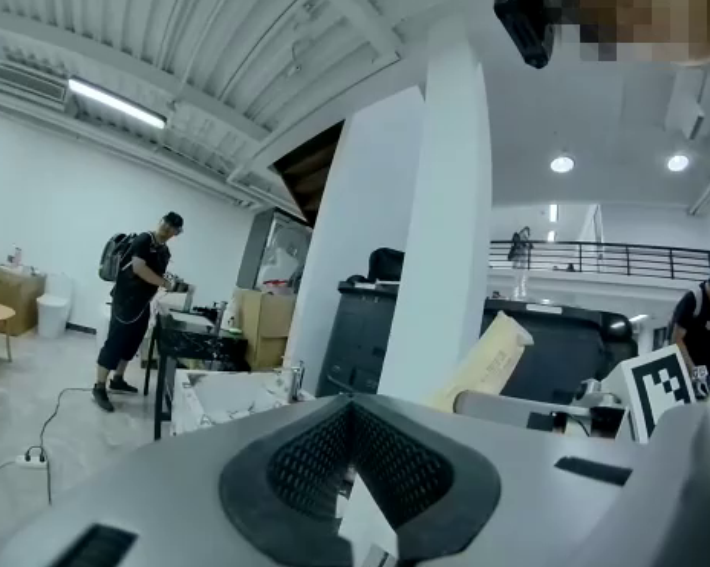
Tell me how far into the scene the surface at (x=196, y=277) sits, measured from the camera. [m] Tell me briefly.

Looking through the camera, the surface at (x=196, y=277) is about 3.107 m away.

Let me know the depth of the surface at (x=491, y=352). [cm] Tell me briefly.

The range from the camera to the surface at (x=491, y=352) is 19.7 cm.

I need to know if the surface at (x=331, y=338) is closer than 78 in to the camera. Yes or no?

yes

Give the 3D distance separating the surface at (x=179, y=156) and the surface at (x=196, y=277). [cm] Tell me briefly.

From the surface at (x=179, y=156) to the surface at (x=196, y=277) it is 186.5 cm.

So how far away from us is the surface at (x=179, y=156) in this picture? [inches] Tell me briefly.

The surface at (x=179, y=156) has a depth from the camera of 105.6 in.

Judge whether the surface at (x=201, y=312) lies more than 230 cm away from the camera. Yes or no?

no

